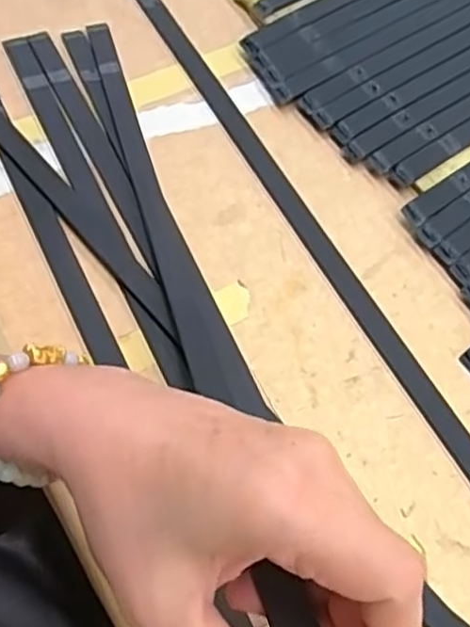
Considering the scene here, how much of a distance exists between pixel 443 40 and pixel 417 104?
6.3 centimetres

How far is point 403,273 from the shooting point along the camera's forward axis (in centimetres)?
40.7

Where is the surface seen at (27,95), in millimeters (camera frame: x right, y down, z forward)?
(-137, -145, 463)

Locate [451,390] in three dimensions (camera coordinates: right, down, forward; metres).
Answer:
(0.126, 0.045, 0.373)

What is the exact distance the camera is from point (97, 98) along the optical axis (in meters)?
0.465

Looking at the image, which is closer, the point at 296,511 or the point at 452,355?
the point at 296,511

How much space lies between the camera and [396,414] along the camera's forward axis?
14.36 inches

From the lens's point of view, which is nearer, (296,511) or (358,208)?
(296,511)

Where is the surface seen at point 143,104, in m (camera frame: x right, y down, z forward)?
(-0.061, -0.141, 0.463)

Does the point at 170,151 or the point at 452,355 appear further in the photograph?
the point at 170,151

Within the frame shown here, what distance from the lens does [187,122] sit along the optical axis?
45.7 cm

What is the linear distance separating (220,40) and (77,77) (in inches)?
4.19

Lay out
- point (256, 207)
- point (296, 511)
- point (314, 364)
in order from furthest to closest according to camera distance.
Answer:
point (256, 207)
point (314, 364)
point (296, 511)

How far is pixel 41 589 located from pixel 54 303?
21.0 cm

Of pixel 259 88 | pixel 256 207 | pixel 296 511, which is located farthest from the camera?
pixel 259 88

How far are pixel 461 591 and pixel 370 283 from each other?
0.597ft

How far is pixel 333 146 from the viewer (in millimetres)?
452

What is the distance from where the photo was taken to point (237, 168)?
0.441m

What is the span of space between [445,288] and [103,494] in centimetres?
26.3

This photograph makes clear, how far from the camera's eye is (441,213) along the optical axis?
417 mm

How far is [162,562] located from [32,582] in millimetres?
313

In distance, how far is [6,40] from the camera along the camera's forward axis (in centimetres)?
48.0

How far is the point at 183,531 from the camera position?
0.193m
